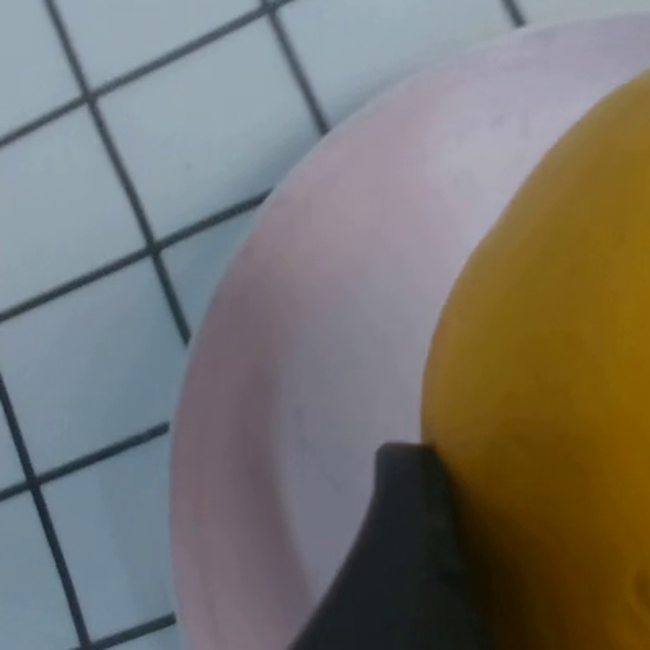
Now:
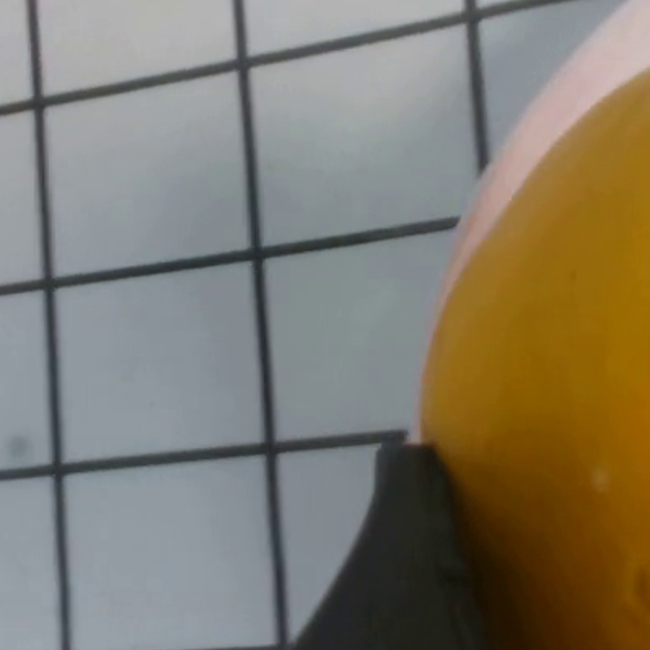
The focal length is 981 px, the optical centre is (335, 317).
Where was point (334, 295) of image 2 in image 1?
[120, 494]
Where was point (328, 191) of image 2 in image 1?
[94, 407]
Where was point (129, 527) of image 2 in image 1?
out of view
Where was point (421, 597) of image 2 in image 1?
on the gripper
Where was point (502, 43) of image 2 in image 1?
[199, 253]
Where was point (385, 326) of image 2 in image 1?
[166, 511]
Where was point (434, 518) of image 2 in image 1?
on the gripper
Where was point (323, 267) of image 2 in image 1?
[105, 473]
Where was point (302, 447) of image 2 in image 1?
[124, 633]
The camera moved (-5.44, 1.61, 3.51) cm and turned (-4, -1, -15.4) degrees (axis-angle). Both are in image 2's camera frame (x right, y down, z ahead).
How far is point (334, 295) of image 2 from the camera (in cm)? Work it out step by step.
In image 1: (120, 494)
Lens distortion: small
With the camera's turn undone = (120, 494) rotated by (4, 1, 15.4) degrees = (110, 364)
Shift in x = 110 - 334 = -224 px
Pixels from centre = 110 - 335 = -225 px
Depth = (focal length * move right - pixels from centre * move ahead) / shift = (981 * (-5.44) - (-225) * 3.51) / (-224) = (-5336.64 - (-789.75)) / (-224) = -4546.89 / (-224) = 20.3 cm
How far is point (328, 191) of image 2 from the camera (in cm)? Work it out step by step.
In image 1: (94, 407)
Lens distortion: small
With the camera's turn undone = (94, 407) rotated by (4, 1, 15.4) degrees = (106, 274)
Shift in x = 106 - 328 = -222 px
Pixels from centre = 106 - 335 = -229 px
Depth = (focal length * move right - pixels from centre * move ahead) / shift = (981 * (-5.44) - (-229) * 3.51) / (-222) = (-5336.64 - (-803.79)) / (-222) = -4532.85 / (-222) = 20.4 cm
